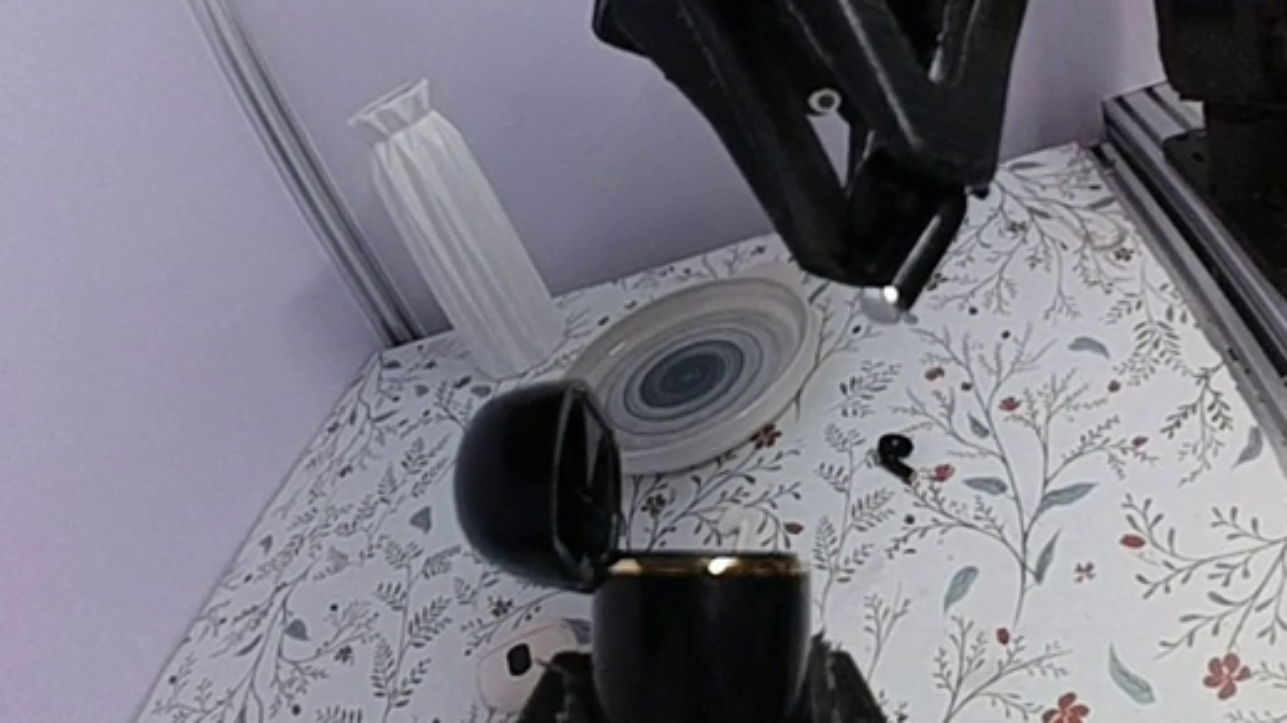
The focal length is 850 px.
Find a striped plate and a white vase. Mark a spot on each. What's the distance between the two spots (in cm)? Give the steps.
Striped plate: pixel (699, 371), depth ≈ 55.6 cm
White vase: pixel (463, 252), depth ≈ 62.5 cm
Gap across the image ≈ 19.5 cm
Depth gap = 62.5 - 55.6 = 6.9 cm
Straight-line distance = √(gap across the image² + depth gap²) = √(19.5² + 6.9²) = 20.7 cm
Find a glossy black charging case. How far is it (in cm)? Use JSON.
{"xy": [699, 694], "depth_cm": 7.1}
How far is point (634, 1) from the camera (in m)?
0.156
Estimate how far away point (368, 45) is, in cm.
72.9
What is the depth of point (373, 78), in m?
0.744
